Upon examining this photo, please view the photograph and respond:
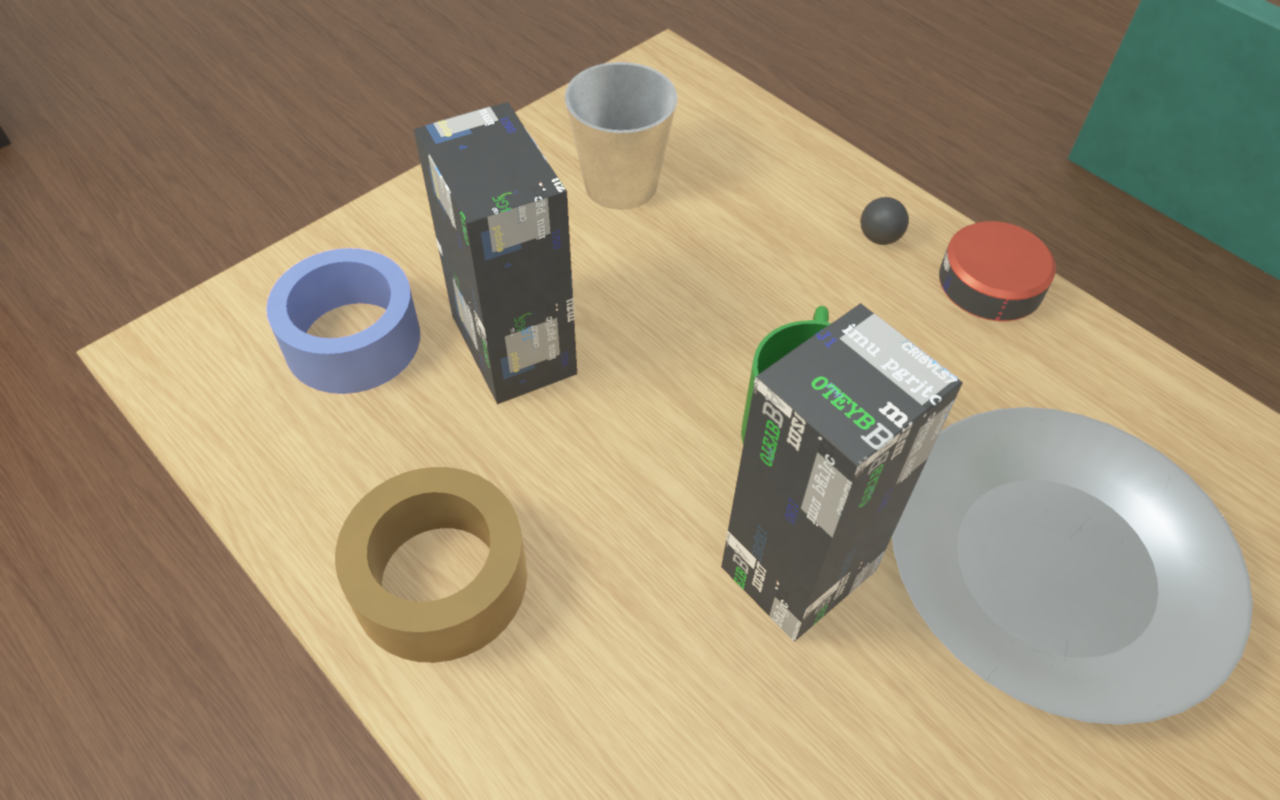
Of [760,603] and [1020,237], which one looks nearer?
[760,603]

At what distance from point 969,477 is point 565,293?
310 millimetres

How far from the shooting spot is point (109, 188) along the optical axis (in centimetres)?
177.9

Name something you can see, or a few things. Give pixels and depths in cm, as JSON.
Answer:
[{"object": "cup", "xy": [621, 154], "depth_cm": 80.3}, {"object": "plate", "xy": [1074, 567], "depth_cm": 66.4}]

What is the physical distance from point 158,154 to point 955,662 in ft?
5.701

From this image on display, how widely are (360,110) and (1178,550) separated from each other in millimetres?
1677

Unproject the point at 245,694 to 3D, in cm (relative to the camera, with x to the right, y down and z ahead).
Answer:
(-49.3, 36.8, 124.3)

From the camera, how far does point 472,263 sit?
62.0 centimetres

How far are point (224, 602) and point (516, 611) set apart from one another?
833 millimetres

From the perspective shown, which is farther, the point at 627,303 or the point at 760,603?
the point at 627,303

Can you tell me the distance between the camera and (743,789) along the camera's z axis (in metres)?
0.580

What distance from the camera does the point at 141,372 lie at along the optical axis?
752 millimetres

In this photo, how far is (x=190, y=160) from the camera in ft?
5.991

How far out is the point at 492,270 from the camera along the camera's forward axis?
630 mm

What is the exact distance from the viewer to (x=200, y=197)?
5.803 feet

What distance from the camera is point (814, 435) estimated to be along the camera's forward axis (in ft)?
1.575

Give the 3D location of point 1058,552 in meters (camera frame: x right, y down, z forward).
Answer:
(0.282, 0.103, 0.670)

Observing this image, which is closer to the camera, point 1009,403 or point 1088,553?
point 1088,553
